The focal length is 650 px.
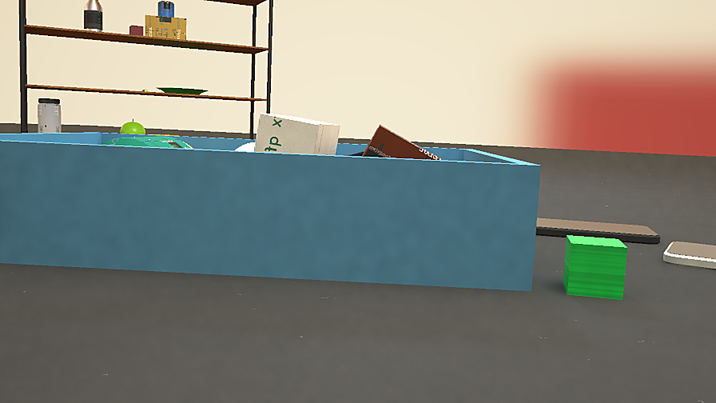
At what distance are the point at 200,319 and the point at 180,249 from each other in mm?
99

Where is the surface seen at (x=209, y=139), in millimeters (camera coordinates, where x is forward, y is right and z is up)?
(676, -155, 65)

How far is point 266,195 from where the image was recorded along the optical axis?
38.7cm

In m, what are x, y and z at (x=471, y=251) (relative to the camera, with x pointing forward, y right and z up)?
(0.385, 0.067, -0.030)

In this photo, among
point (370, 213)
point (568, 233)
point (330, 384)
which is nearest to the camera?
point (330, 384)

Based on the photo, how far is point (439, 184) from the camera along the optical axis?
0.382 m

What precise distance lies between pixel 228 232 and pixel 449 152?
1.092ft

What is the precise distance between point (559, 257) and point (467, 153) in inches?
6.81

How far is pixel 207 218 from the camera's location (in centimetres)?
39.0

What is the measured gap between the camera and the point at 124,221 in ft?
1.288

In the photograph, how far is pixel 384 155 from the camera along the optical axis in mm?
414

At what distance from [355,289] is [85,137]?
401mm

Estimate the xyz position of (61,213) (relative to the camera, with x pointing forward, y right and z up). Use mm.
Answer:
(394, -180, -7)

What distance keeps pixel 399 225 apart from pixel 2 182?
241 millimetres

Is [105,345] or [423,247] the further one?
[423,247]

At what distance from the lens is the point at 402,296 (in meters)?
0.362

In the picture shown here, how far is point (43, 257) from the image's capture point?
0.397 meters

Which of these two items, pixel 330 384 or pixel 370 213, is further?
pixel 370 213

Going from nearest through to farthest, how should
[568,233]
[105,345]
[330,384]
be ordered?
[330,384], [105,345], [568,233]

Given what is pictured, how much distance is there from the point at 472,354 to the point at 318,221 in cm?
14.6

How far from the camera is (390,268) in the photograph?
38.9cm

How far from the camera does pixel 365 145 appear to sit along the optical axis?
0.670 metres

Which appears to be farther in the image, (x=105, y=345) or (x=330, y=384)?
(x=105, y=345)
